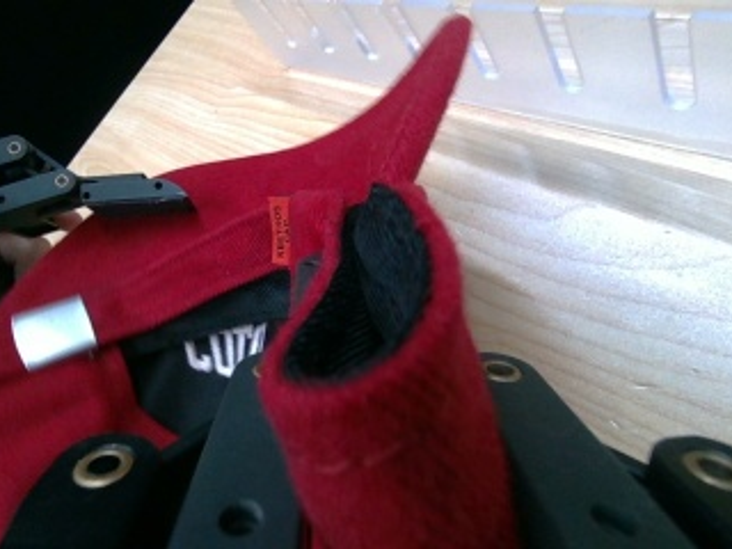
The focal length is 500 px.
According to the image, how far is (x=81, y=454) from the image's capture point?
0.06 metres

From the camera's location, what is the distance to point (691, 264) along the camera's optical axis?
0.19 meters

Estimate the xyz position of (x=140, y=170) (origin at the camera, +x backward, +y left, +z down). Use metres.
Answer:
(-0.412, 0.195, -0.090)

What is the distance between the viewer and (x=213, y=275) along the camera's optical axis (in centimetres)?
16.2

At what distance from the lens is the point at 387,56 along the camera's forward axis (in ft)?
0.89

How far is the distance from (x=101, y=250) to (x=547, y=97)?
19.3 centimetres

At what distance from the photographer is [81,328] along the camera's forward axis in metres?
0.15

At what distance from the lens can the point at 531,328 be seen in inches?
8.04

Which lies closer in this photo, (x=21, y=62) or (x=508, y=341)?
(x=508, y=341)

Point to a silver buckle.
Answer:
(51, 332)

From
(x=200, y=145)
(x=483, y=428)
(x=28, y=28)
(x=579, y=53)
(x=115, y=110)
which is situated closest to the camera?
(x=483, y=428)

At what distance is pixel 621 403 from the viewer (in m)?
0.18

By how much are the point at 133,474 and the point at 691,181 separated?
21.5 centimetres

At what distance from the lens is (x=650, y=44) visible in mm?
167

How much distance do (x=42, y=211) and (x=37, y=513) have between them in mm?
148

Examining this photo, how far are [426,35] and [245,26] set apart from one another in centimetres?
25.6

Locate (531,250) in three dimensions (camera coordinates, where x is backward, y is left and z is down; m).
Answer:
(-0.217, -0.069, -0.010)

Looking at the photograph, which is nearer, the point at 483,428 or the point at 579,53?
the point at 483,428
